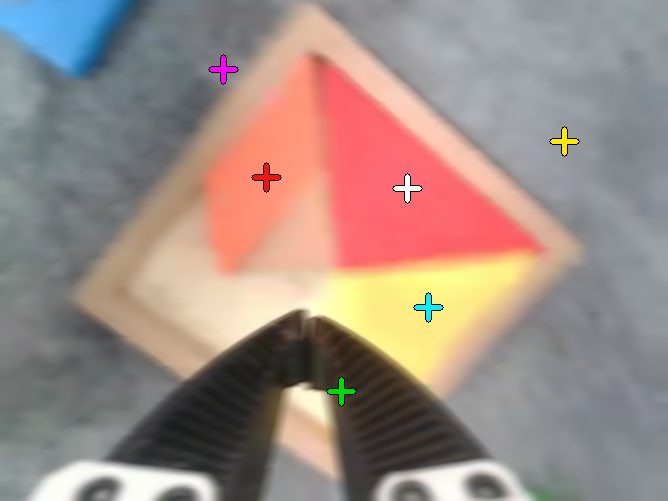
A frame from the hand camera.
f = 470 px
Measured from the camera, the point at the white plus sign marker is 6.0 in away.
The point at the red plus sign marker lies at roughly 5.9 in from the camera.
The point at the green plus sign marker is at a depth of 3.9 in.
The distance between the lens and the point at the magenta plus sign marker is 5.9 in.
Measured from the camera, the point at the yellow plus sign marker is 6.3 in away.
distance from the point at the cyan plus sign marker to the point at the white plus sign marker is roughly 1.6 in
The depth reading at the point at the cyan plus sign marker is 6.3 in.
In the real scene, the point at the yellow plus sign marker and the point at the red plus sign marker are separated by 4.0 in, point to point.
